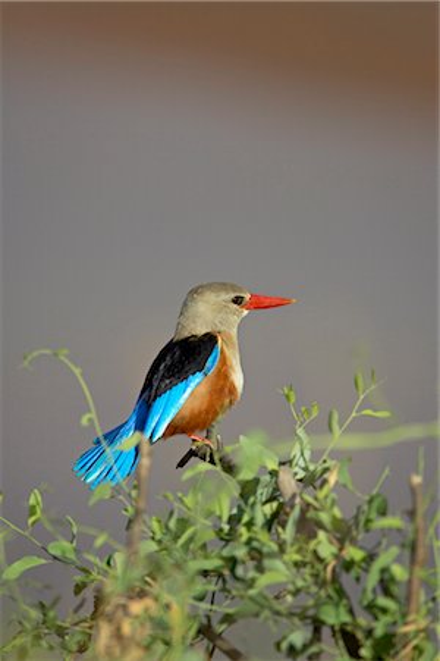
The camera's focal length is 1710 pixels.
(1) For this image, determine the depth of the point at (188, 322).
Solution: I'd estimate 127.0cm.
(2) Is the separation between the point at (209, 476) and the camera under 100cm? Yes or no?
Solution: Yes.
(3) The point at (179, 359) — depth?
Solution: Depth: 120.8cm.
(4) Find the depth of the bird located at (182, 382).
Solution: Depth: 119.3cm.
(5) Camera-to-point at (320, 553) range?
Solution: Close to 67.6cm.
(6) So how far is the point at (188, 322) from the bird located at (182, 382)?
Solution: About 8.8cm apart.
